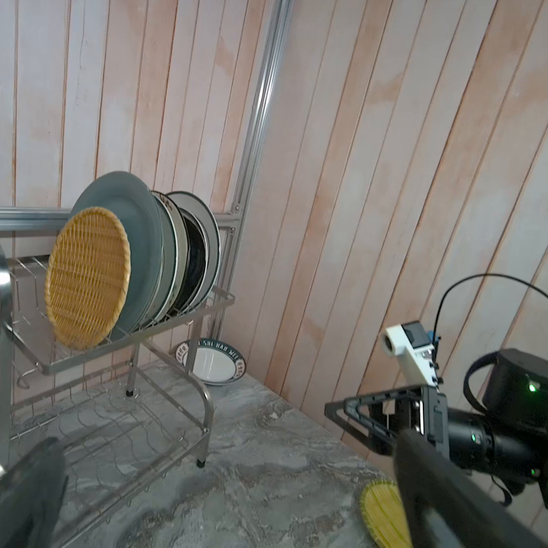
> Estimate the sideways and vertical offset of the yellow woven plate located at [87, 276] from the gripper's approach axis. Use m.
The in-plane displacement from the gripper axis to the yellow woven plate located at [87, 276] amounts to 0.195m to the left and 0.141m down.
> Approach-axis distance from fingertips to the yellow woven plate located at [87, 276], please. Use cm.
33.6cm or so.
